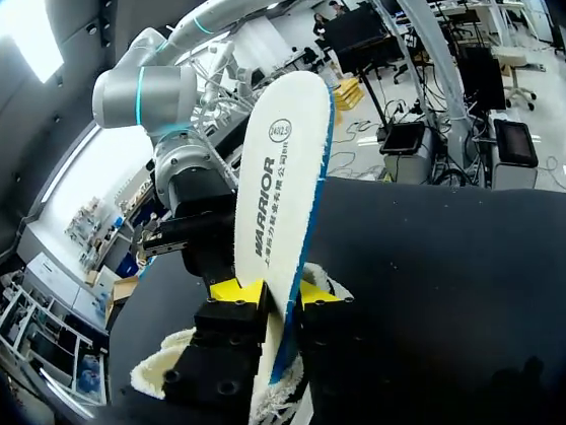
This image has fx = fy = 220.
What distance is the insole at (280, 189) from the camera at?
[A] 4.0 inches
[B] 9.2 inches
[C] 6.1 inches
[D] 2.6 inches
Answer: A
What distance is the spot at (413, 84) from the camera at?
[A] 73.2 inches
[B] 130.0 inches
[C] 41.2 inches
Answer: A
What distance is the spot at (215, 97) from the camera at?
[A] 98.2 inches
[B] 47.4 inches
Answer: B
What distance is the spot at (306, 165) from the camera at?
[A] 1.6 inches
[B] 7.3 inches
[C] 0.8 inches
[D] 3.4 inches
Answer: D
